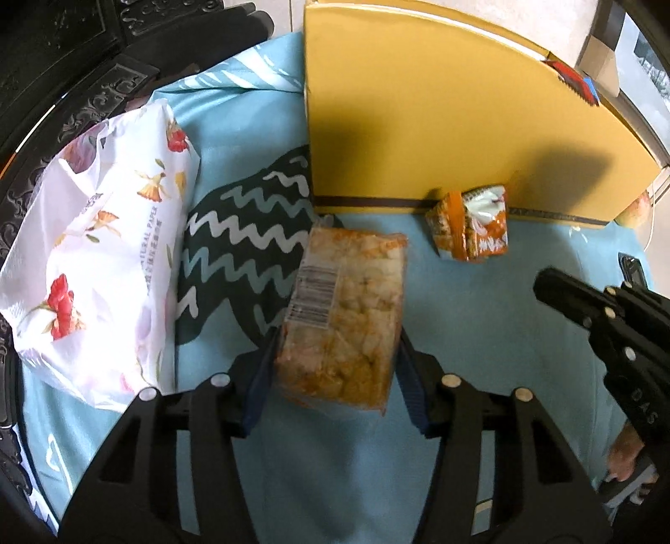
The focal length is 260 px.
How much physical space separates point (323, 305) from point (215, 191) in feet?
0.385

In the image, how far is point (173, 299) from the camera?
0.407 ft

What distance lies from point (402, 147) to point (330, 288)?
73mm

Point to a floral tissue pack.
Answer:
[101,251]

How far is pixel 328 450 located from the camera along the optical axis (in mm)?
102

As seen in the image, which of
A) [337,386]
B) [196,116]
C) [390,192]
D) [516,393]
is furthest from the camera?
[196,116]

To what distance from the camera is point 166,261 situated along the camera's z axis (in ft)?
0.362

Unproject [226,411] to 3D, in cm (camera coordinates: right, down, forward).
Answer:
(-3.2, 4.3, 6.3)

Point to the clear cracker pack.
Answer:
[341, 318]

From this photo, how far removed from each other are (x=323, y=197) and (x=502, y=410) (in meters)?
0.135

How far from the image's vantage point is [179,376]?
0.114 metres

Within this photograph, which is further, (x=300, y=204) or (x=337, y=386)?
(x=300, y=204)

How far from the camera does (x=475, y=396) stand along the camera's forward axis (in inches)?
2.55

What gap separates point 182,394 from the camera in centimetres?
6.9

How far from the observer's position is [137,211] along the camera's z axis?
0.320 ft

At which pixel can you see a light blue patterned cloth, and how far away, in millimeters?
(251, 138), 186 millimeters

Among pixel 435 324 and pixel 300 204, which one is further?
pixel 300 204

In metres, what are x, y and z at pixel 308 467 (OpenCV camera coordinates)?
(-0.013, 0.098, 0.097)

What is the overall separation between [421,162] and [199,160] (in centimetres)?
16.6

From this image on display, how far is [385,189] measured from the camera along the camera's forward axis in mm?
138
